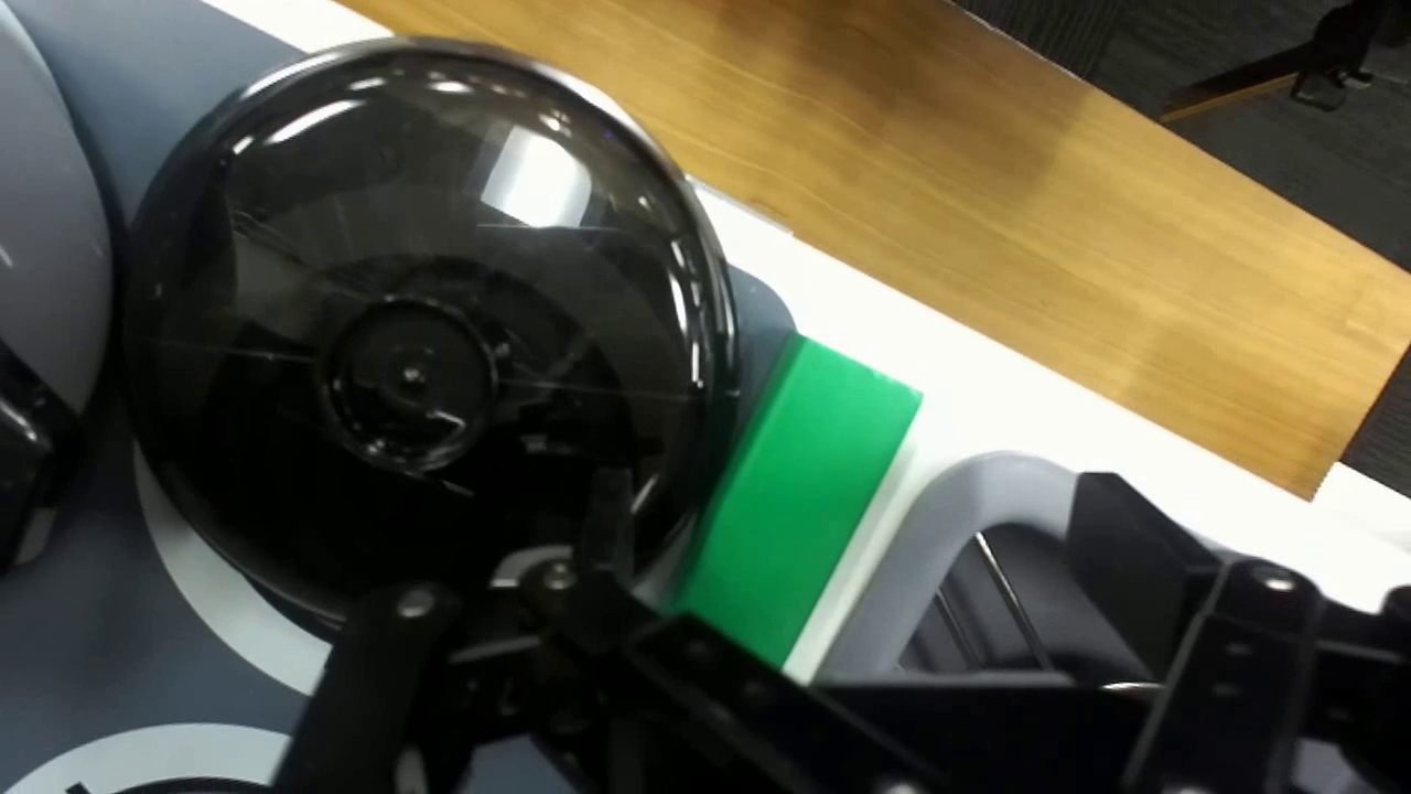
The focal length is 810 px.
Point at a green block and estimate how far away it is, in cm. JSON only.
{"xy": [800, 497], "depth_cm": 16.7}
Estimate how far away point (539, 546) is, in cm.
16.9
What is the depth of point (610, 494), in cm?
14.3
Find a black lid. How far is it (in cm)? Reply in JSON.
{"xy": [429, 274], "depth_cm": 15.3}
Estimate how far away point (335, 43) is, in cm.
15.7
